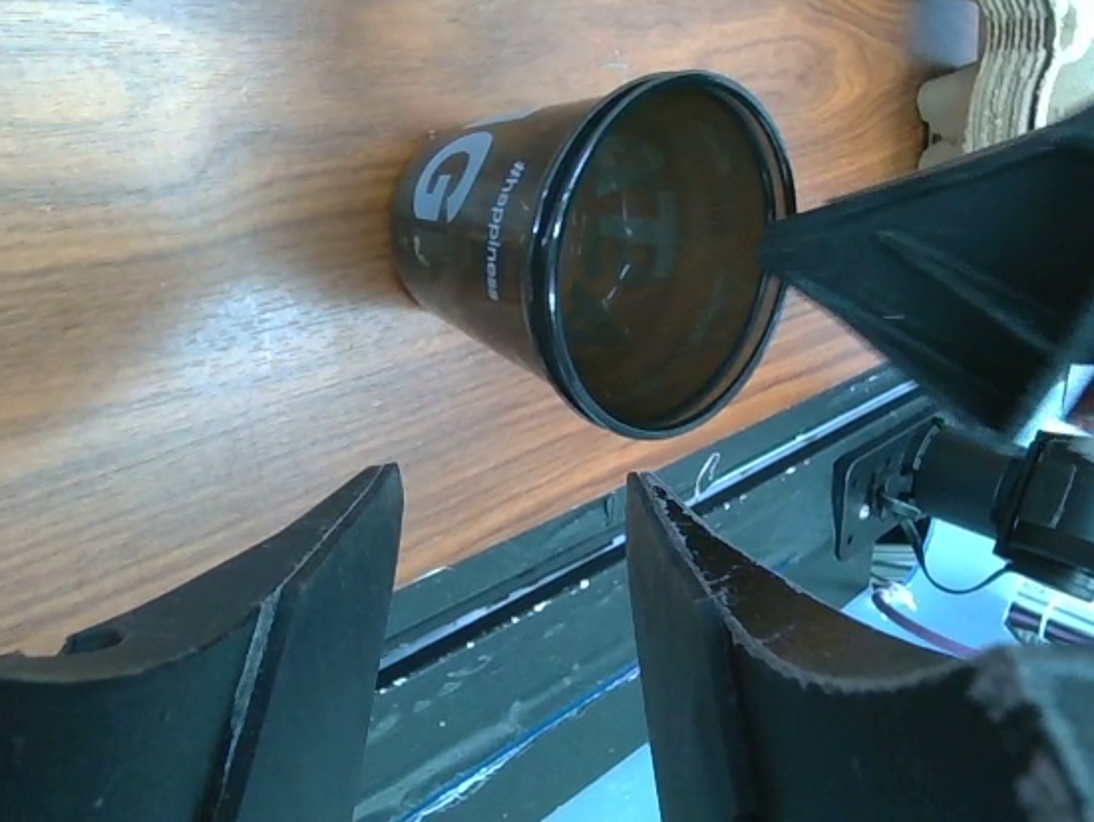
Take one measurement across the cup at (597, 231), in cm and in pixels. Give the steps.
Actual size ≈ 8.2 cm
Opposite edges: (564, 107), (653, 437)
Apparent size = √((653 - 564)² + (437 - 107)²) = 342 px
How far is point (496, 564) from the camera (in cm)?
31.1
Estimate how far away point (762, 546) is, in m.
0.43
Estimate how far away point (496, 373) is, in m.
0.29
